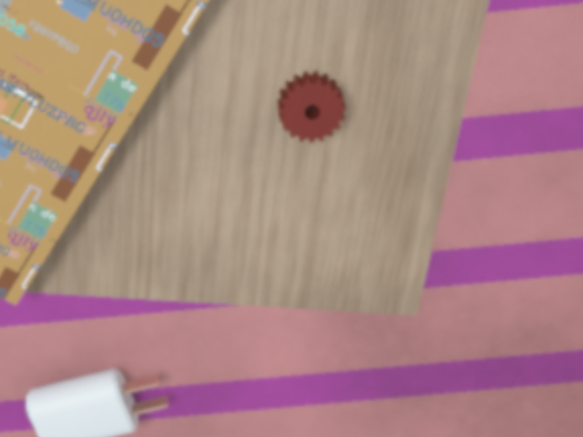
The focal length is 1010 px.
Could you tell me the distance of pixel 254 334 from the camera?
44.4 cm

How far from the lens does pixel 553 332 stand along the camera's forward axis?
0.456 metres

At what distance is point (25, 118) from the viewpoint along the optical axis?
1.210 ft

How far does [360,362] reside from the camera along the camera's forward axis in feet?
1.497
